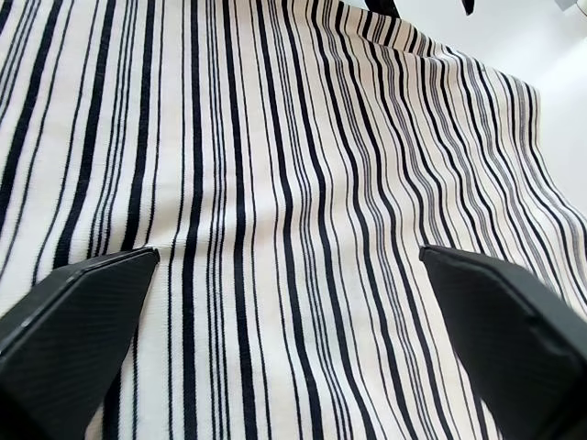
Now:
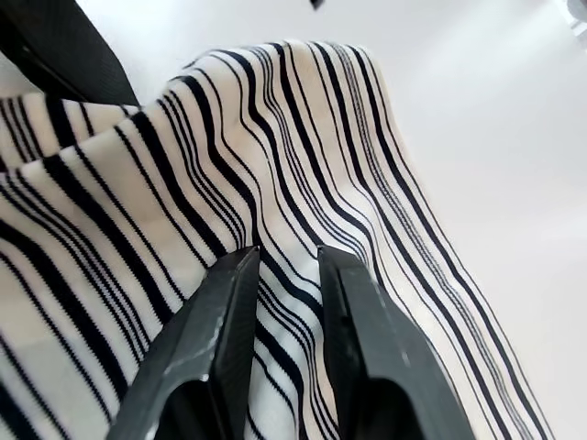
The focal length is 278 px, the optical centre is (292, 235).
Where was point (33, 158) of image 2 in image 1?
moved
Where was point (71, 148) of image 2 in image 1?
moved
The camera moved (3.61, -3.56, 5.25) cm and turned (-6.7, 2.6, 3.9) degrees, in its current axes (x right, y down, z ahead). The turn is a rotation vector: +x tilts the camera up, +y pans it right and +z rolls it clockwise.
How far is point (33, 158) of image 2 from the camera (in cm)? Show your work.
Match in image 1: it moved, so can't triangulate
Depth by eye: about 7.0 cm
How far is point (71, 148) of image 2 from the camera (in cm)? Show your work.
Match in image 1: it moved, so can't triangulate
Depth by eye: about 7.0 cm
